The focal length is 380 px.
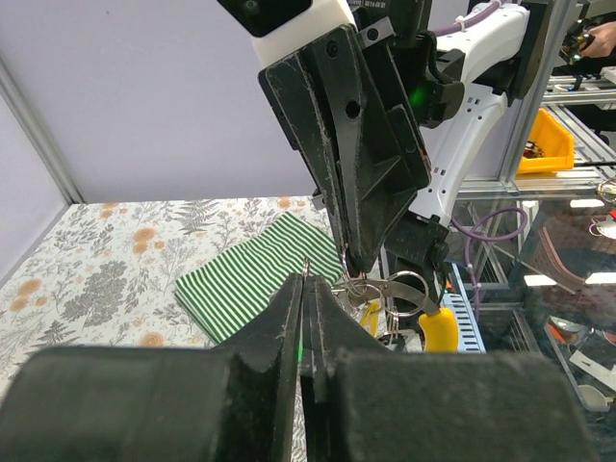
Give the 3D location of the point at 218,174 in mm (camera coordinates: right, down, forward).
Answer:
(-217, -144, 878)

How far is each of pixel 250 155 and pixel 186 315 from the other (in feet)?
1.286

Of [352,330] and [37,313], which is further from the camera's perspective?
[37,313]

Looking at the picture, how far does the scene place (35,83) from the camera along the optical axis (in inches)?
29.59

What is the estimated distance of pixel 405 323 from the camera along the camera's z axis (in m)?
0.554

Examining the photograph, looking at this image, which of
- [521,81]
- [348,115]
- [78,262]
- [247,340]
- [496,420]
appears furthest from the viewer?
[78,262]

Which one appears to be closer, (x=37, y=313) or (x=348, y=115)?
(x=348, y=115)

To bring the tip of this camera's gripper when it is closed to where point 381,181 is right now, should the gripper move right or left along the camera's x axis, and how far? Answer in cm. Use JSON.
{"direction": "right", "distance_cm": 4.5}

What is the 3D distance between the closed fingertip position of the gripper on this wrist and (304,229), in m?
0.594

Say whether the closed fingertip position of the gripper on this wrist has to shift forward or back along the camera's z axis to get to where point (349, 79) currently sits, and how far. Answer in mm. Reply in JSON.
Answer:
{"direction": "forward", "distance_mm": 36}

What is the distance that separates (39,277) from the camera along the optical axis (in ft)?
2.320

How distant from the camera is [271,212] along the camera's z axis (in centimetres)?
81.1

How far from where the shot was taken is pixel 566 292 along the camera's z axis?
1.962 ft

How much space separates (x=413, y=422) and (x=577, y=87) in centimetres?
147.3

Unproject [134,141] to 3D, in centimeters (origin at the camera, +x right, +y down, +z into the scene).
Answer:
(-39.3, -21.2, 83.0)

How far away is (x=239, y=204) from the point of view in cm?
83.8

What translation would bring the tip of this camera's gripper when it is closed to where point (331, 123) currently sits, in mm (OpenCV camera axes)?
(15, -77, 45)

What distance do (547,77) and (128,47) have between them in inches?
30.66

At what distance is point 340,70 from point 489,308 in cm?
51.9

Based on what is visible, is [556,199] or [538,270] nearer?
[538,270]

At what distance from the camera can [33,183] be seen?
816mm

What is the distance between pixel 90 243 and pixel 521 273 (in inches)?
32.63

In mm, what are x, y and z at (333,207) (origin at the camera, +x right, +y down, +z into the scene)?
(11, -14, 179)

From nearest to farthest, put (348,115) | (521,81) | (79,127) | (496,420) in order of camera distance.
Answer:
1. (496,420)
2. (348,115)
3. (521,81)
4. (79,127)

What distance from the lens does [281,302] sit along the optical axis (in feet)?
0.351

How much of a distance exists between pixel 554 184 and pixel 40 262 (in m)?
1.096

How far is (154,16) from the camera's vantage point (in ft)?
2.189
